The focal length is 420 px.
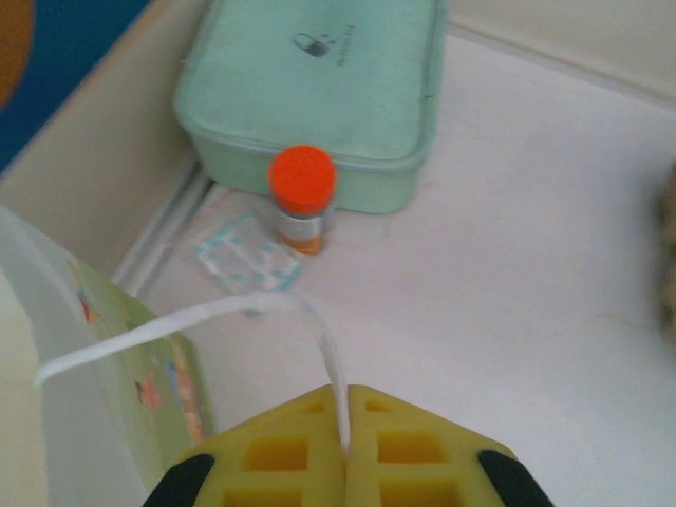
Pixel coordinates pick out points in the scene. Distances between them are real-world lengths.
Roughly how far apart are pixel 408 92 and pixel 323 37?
0.329ft

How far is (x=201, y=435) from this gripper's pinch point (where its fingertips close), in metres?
0.243

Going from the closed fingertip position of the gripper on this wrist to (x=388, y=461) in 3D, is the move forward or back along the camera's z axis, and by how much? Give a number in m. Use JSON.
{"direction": "back", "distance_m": 0.021}

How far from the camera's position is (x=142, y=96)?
37.4cm

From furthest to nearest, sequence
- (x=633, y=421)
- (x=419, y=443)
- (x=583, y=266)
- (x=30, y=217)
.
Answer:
1. (x=583, y=266)
2. (x=633, y=421)
3. (x=30, y=217)
4. (x=419, y=443)

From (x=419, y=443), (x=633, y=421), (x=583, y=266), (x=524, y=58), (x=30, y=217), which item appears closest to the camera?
(x=419, y=443)

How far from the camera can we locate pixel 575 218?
0.437 m

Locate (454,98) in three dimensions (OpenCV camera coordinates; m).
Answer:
(0.137, -0.182, 0.489)

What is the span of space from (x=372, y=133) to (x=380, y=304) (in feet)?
0.510

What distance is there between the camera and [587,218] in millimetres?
437

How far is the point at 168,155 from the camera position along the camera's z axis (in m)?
0.443

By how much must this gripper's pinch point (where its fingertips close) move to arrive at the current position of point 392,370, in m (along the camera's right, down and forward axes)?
(0.046, 0.070, 0.276)

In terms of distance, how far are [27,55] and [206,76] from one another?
138 mm

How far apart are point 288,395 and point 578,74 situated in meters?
0.518

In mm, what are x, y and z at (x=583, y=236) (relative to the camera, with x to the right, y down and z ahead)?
(255, -17, 429)

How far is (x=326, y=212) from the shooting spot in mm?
337

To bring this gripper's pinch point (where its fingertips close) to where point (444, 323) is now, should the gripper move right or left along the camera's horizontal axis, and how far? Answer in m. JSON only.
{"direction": "right", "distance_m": 0.097}

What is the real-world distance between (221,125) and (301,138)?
0.069 meters

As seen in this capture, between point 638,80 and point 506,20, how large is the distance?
184 millimetres

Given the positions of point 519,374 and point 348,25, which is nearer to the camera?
point 519,374

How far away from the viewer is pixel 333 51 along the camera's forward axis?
0.388 meters

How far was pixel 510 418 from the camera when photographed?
0.359m

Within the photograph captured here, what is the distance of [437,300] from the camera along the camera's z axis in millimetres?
395

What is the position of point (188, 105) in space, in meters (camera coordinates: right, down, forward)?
(-0.129, -0.127, 0.355)

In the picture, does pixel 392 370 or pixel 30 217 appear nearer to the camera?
pixel 30 217

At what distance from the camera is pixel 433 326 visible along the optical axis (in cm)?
38.6
